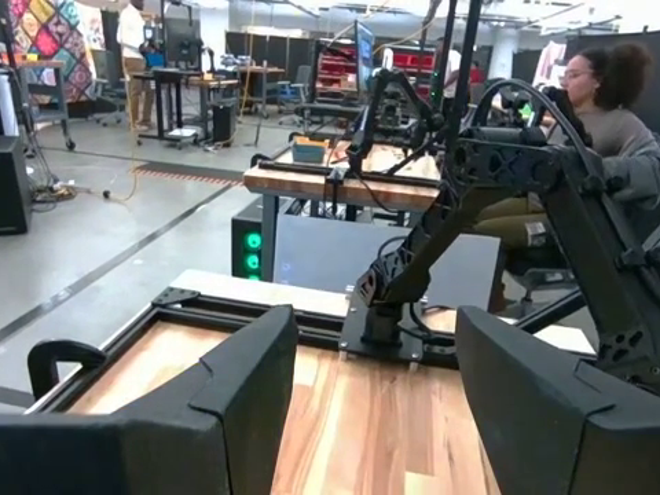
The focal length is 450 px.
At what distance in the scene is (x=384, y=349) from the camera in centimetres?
66.9

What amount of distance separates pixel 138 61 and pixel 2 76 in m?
1.966

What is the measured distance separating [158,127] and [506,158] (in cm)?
600.0

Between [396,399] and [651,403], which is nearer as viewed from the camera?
[651,403]

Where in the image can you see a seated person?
[600,131]

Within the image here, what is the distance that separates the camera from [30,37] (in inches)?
197.96

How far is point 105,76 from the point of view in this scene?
222.87 inches

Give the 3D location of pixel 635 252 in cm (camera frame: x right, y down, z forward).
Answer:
(22.2, 0.3, 31.5)

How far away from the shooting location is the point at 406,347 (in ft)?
2.205

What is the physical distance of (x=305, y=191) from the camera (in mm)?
1697

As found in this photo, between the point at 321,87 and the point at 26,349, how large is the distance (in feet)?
8.184

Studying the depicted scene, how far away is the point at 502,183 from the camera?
391 mm

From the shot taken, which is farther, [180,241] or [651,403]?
[180,241]

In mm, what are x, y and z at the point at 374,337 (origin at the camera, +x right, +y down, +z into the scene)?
(69, 138, 680)

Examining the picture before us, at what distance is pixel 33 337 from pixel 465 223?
2.202 m

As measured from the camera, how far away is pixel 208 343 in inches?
26.98

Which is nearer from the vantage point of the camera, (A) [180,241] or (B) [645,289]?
(B) [645,289]

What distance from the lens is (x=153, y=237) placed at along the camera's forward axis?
319.2 centimetres
